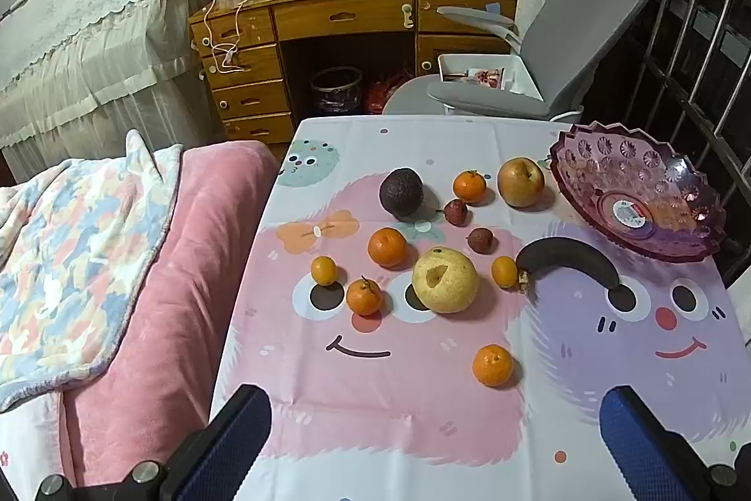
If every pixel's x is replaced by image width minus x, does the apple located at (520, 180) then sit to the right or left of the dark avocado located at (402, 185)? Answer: left
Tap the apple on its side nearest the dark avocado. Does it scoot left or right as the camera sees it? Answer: right
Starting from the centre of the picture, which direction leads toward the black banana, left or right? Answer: right
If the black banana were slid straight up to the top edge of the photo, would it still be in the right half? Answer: yes
